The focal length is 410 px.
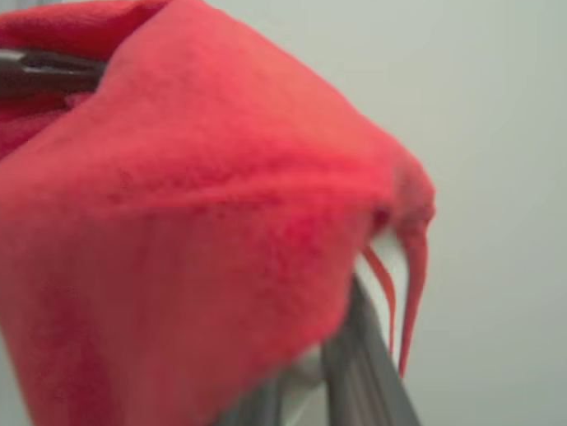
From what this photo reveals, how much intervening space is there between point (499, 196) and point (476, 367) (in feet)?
0.821

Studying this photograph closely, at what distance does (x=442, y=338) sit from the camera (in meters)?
0.586

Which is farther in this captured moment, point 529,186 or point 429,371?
point 429,371

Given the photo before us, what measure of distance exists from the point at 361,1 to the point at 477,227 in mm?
338

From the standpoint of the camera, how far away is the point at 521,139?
503mm

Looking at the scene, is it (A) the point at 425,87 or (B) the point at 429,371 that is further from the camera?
(B) the point at 429,371

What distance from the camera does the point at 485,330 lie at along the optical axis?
1.862ft

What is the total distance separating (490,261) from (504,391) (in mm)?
193

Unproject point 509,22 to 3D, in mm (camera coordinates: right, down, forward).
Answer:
(276, -232, 473)

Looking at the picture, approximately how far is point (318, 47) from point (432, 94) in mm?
164

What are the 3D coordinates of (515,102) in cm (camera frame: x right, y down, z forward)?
(29.3, -13.9, 49.5)

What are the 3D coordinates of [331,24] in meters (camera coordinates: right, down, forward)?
(0.065, -0.253, 0.530)

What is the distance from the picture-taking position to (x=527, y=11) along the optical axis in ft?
1.523

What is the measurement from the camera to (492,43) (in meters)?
0.484

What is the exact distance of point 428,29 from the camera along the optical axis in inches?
19.64

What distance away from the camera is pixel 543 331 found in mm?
546

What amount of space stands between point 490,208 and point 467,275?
0.100 metres

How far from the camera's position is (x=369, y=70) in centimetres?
53.2

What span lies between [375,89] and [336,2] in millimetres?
126

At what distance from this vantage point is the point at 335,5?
52.2cm
